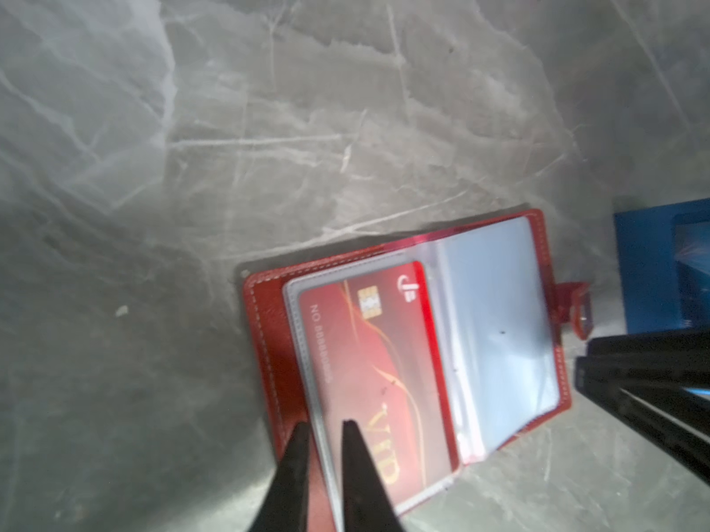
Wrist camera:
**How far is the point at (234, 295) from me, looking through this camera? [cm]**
~10.2 centimeters

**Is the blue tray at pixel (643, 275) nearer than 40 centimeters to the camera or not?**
yep

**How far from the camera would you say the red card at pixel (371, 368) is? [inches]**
~4.6 inches

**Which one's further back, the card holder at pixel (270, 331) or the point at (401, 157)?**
the point at (401, 157)

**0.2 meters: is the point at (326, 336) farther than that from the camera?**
nope

